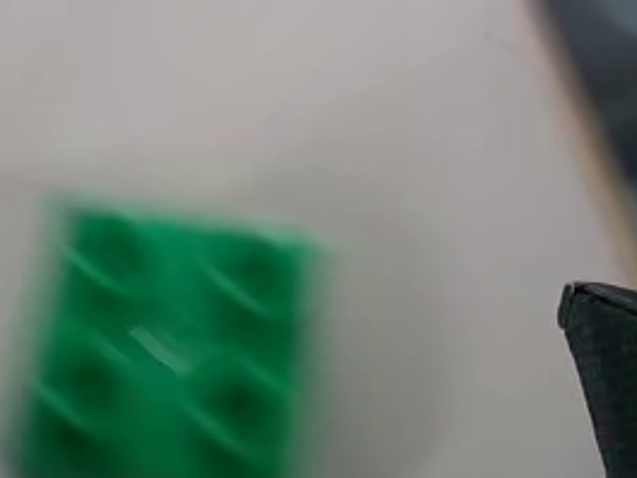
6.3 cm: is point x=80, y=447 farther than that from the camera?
yes
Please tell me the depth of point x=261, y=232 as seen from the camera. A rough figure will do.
about 12 cm
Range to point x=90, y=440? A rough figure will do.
about 10 cm
